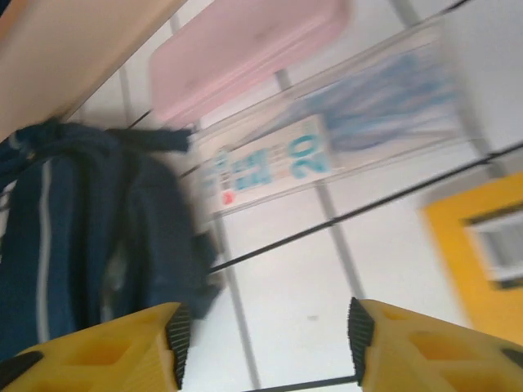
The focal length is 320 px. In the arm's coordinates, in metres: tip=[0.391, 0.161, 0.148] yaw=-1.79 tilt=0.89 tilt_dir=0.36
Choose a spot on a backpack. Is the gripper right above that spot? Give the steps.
Backpack: at (102, 245)
Where the gripper would land: (389, 294)
Error right in the image ≈ -0.196 m
Error up in the image ≈ 0.039 m
Image right, in the arm's axes = (cos(yaw), sin(yaw)) = (cos(-1.79), sin(-1.79)) = (-0.217, -0.976)
Image up, in the arm's axes = (-sin(yaw), cos(yaw)) = (0.976, -0.217)
Move = error right · image right + error up · image up = -0.196 · (-0.217, -0.976) + 0.039 · (0.976, -0.217) = (0.081, 0.183) m
Target = tip + move = (0.391, 0.161) + (0.081, 0.183) = (0.472, 0.344) m
Distance to move = √(0.081² + 0.183²) = 0.200 m
Lined up (within 0.02 m)? 0.200 ≥ 0.02, so no
